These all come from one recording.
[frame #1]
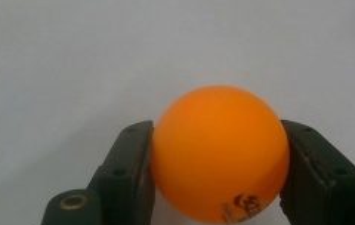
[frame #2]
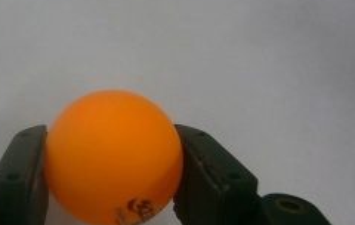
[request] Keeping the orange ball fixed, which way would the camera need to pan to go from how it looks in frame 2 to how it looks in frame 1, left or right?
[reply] Left
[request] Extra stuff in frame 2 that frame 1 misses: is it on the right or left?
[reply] Right
